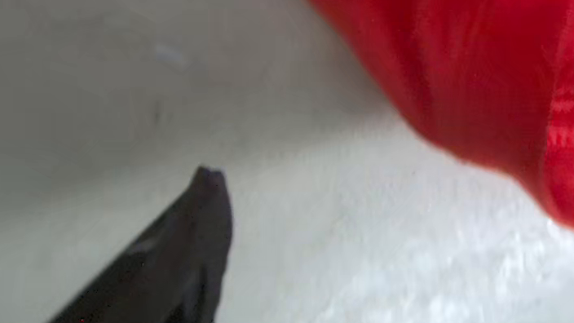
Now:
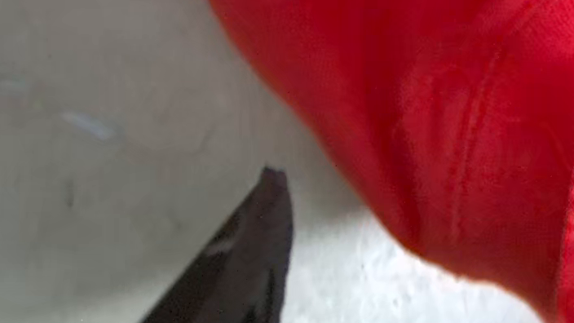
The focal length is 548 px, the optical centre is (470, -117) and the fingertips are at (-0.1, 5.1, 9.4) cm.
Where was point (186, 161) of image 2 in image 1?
[249, 81]
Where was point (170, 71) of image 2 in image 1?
[238, 8]
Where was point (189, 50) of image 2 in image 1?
out of view
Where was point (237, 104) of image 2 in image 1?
[290, 36]
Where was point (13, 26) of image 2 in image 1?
out of view
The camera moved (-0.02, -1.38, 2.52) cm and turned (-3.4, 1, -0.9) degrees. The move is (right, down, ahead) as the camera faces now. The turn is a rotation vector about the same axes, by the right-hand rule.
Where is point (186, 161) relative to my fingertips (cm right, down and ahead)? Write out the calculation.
Match in image 1: (249, 81)
Lens distortion: small
Without the rotation = (249, 81) rotated by (3.4, -1, 0.9) degrees = (239, 43)
Parallax in y = 43 - 161 = -118 px
Pixels from centre = 43 - (-117) = 160 px
Depth = (focal length × move down - pixels from centre × move ahead) / parallax = (548 × (-1.38) - 160 × 2.52) / (-118) = (-756.24 - 403.2) / (-118) = -1159.44 / (-118) = 9.8 cm
Right of the camera ≈ -5.1 cm
Down from the camera ≈ 4.7 cm
From the fingertips = (right, down, depth) - fingertips = (-5.1, 4.7, 9.8) - (-0.1, 5.1, 9.4) = (-5.0, -0.4, 0.4) cm
Would closing now pinch that exact spot? no
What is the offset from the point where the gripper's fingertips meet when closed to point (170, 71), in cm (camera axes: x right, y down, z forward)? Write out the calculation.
Match in image 1: (238, 8)
Lens distortion: small
Without the rotation = (238, 8) rotated by (3.4, -1, 0.9) degrees = (228, -29)
Parallax in y = -29 - 71 = -100 px
Pixels from centre = -29 - (-117) = 88 px
Depth = (focal length × move down - pixels from centre × move ahead) / parallax = (548 × (-1.38) - 88 × 2.52) / (-100) = (-756.24 - 221.76) / (-100) = -978 / (-100) = 9.8 cm
Right of the camera ≈ -5.3 cm
Down from the camera ≈ 3.1 cm
From the fingertips = (right, down, depth) - fingertips = (-5.3, 3.1, 9.8) - (-0.1, 5.1, 9.4) = (-5.2, -2.0, 0.4) cm
Would closing now pinch that exact spot? no
